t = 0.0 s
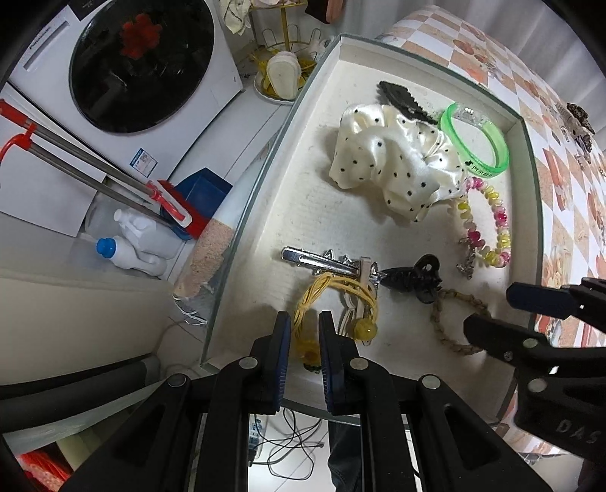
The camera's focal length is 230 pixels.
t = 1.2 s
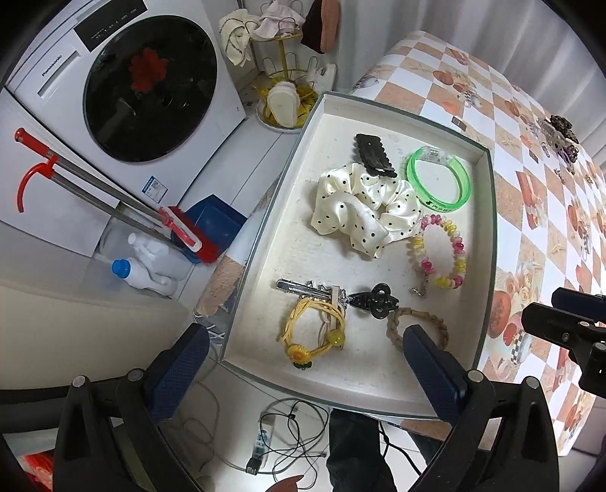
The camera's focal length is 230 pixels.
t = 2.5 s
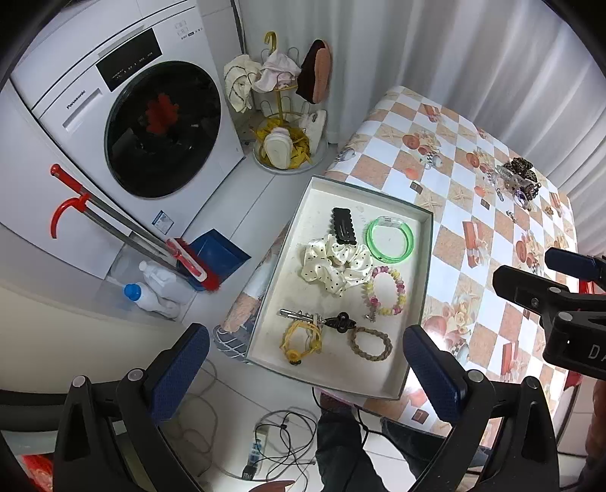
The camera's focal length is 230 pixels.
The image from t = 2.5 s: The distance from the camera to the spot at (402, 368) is 284 millimeters.
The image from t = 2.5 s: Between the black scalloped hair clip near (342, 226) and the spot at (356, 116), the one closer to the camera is the black scalloped hair clip near (342, 226).
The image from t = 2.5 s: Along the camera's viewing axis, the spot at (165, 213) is 799 millimeters out.
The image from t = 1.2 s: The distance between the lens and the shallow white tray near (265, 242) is 200 millimeters.
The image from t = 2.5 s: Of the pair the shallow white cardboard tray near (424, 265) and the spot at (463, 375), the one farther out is the shallow white cardboard tray near (424, 265).
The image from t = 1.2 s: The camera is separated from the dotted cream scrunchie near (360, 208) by 160 millimeters.
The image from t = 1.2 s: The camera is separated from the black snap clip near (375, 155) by 211 millimeters.
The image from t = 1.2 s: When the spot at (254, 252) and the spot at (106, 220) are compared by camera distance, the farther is the spot at (106, 220).
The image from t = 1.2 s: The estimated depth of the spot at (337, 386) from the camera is 182 millimeters.
